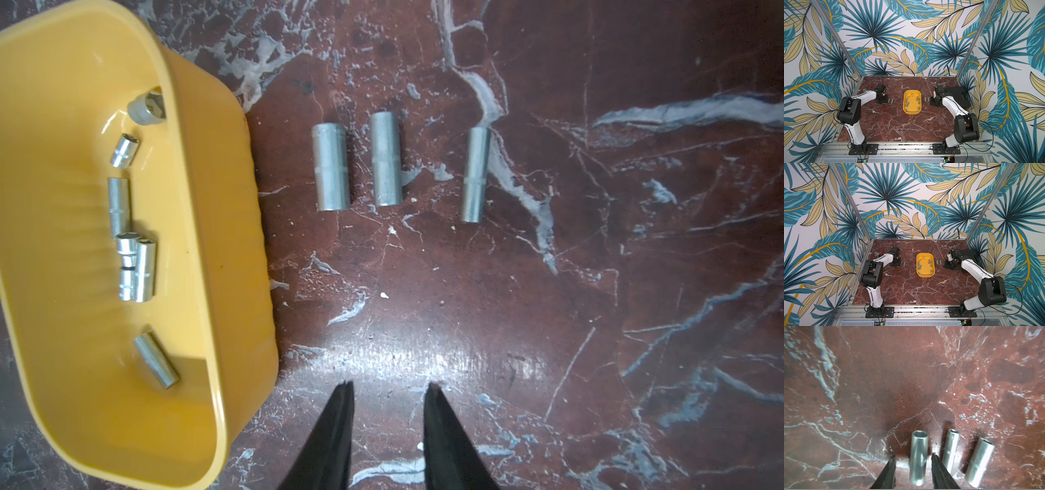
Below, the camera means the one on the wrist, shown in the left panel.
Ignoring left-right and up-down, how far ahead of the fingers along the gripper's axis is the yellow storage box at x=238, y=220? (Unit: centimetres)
9.1 centimetres
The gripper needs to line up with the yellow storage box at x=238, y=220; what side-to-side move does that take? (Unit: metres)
left: 0.091 metres
